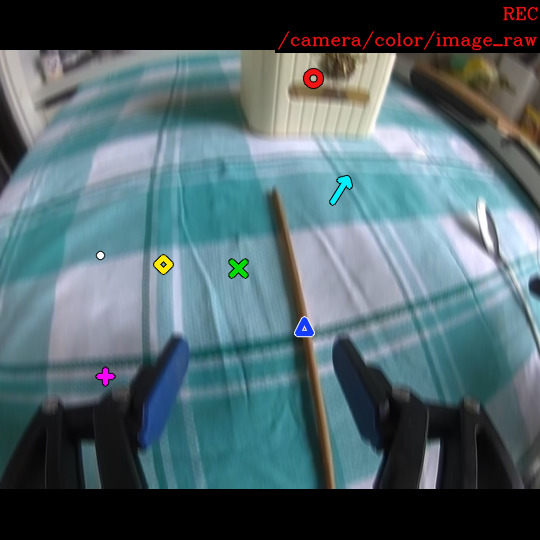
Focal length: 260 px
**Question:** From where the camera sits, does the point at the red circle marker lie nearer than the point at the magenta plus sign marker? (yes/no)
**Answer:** No.

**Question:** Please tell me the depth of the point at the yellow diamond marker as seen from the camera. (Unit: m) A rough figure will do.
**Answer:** 0.17

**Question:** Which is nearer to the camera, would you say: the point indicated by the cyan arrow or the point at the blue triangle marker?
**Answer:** point at the blue triangle marker

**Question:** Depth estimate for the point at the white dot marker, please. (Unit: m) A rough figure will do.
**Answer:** 0.17

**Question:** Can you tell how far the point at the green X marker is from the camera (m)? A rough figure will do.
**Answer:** 0.18

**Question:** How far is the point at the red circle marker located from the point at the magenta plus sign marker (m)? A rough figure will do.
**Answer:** 0.31

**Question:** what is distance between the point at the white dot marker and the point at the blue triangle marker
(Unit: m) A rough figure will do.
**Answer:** 0.16

